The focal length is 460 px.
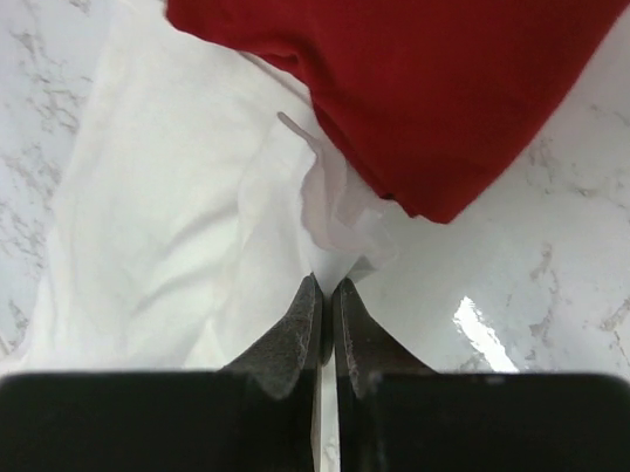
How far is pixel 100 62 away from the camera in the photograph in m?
0.347

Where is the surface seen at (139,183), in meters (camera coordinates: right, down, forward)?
(-0.127, -0.039, 0.338)

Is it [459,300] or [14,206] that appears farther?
[14,206]

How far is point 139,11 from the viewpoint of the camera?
1.028 ft

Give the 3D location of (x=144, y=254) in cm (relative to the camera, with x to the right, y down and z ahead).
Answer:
(-12.6, 1.4, 34.5)

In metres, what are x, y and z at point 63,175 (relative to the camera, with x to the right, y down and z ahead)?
(-0.214, -0.052, 0.397)

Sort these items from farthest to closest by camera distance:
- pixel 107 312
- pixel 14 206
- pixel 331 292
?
pixel 14 206
pixel 107 312
pixel 331 292

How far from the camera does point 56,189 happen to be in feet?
1.331

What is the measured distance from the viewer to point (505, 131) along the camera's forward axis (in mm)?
167

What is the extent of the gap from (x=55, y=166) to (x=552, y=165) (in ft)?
1.285

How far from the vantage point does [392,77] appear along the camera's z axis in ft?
0.604

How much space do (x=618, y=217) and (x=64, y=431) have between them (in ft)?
0.637

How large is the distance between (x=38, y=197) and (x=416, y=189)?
38.2 centimetres

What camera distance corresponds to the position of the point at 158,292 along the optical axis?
1.119ft

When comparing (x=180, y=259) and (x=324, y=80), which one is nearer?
(x=324, y=80)

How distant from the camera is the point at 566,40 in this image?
151 millimetres

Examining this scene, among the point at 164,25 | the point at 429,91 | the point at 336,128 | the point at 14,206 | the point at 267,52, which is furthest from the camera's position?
the point at 14,206

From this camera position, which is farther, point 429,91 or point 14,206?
point 14,206

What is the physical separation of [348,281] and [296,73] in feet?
0.464

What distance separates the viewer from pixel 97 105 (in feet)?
1.168

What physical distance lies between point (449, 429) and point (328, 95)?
19.0cm

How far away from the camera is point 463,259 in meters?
0.208

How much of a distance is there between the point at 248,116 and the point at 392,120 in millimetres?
111
